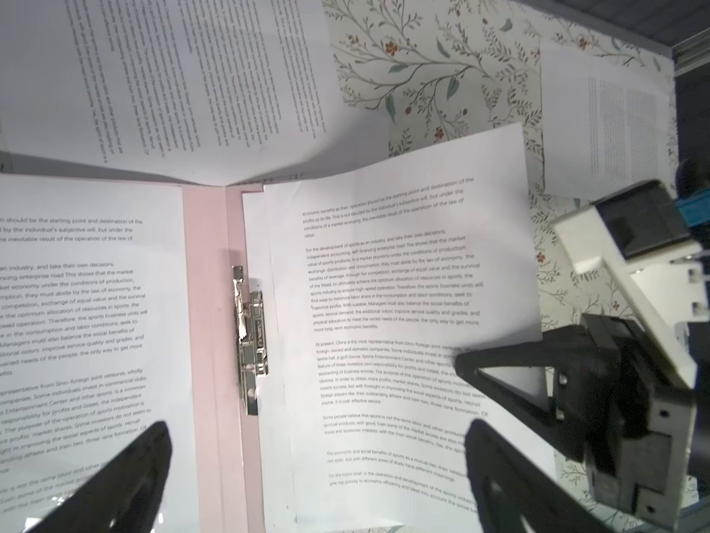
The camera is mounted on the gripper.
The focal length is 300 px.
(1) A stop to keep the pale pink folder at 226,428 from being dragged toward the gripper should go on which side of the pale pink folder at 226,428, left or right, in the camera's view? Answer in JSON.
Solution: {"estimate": "right"}
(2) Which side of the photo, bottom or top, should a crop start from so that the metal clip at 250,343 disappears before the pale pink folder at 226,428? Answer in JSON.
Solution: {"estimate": "top"}
